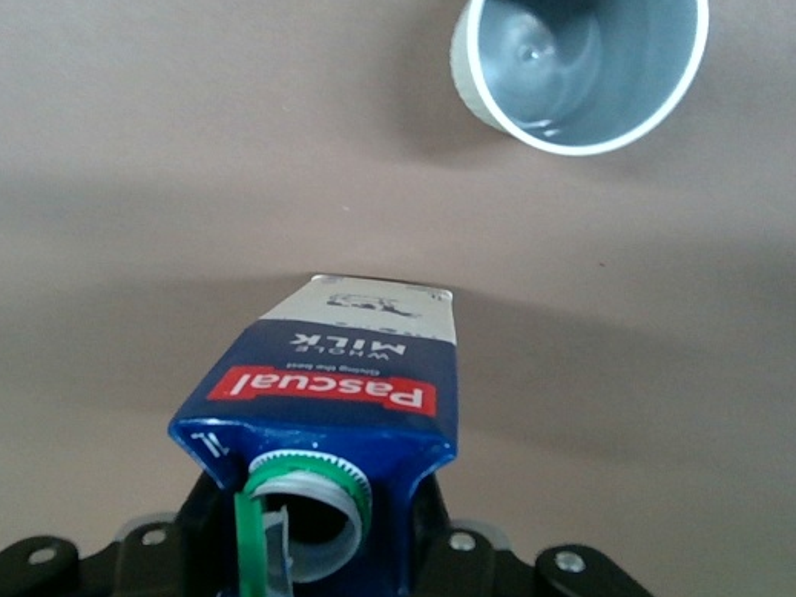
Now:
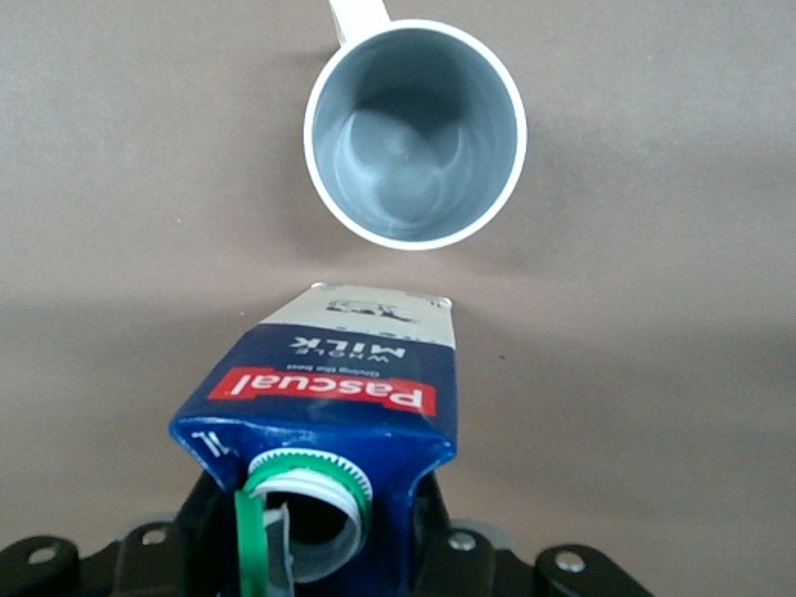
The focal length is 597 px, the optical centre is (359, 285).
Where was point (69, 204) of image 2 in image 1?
[171, 86]
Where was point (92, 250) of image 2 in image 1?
[194, 136]
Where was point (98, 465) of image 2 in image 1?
[194, 349]
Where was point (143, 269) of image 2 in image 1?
[246, 157]
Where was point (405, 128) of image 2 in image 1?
[530, 17]
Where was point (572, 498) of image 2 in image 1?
[651, 401]
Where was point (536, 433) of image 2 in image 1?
[624, 339]
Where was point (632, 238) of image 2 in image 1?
[752, 151]
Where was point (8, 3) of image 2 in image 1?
out of view
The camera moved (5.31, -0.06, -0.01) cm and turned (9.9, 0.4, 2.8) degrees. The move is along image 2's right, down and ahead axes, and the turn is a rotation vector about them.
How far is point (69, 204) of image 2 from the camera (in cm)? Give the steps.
Same point in image 1: (171, 86)
Lens distortion: small
Corrected for the turn = (171, 86) rotated by (-9.9, -0.4, -2.8) degrees = (167, 204)
Disparity in x = 167 - 69 = 98 px
Pixels from centre = 167 - 359 = -192 px
Depth = (focal length × move right - pixels from centre × move ahead) / disparity = (597 × 5.31 - (-192) × (-0.01)) / 98 = (3170.07 - 1.92) / 98 = 3168.15 / 98 = 32.3 cm
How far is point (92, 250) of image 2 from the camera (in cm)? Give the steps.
Same point in image 1: (194, 136)
Lens distortion: small
Corrected for the turn = (194, 136) rotated by (-9.9, -0.4, -2.8) degrees = (189, 250)
Disparity in x = 189 - 92 = 97 px
Pixels from centre = 189 - 359 = -170 px
Depth = (focal length × move right - pixels from centre × move ahead) / disparity = (597 × 5.31 - (-170) × (-0.01)) / 97 = (3170.07 - 1.7) / 97 = 3168.37 / 97 = 32.7 cm
